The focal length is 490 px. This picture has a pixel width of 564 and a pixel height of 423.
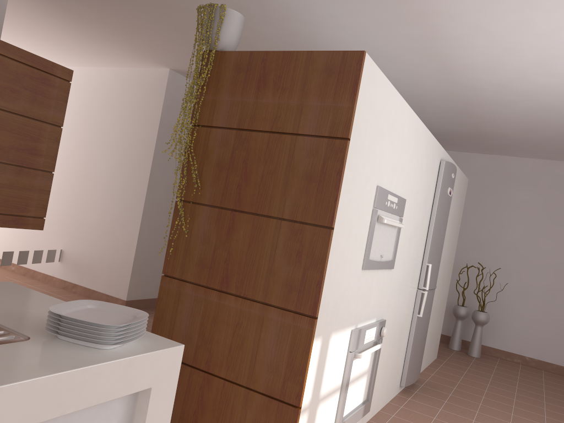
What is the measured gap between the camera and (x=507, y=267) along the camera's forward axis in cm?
608

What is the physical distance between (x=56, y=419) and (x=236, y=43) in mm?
2023

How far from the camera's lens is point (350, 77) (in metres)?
2.18

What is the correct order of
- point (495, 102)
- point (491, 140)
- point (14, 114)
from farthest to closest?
point (491, 140) > point (495, 102) > point (14, 114)

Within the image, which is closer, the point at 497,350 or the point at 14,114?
the point at 14,114

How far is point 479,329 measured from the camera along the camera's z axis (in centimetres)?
580

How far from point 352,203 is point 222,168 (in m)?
0.67

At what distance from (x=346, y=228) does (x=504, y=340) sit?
15.4ft

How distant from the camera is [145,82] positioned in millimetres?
5116

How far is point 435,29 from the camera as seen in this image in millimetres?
2960

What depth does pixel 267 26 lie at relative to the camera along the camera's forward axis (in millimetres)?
3388

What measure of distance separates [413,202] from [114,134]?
3393mm

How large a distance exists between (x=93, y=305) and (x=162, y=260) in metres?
4.02

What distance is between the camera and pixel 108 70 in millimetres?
5390

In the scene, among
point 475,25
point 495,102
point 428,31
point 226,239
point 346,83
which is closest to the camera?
point 346,83

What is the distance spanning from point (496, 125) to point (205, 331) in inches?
149

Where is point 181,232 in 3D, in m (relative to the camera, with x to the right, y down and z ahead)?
(-0.52, 0.11, 2.53)

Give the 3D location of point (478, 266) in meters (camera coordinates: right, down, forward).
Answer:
(2.51, 0.71, 6.23)

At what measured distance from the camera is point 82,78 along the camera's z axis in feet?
18.3

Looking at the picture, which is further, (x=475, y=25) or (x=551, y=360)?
(x=551, y=360)

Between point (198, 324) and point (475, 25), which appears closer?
point (198, 324)

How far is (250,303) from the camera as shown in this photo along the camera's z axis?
7.55 feet

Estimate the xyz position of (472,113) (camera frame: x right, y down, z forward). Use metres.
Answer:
(1.80, -0.92, 4.60)
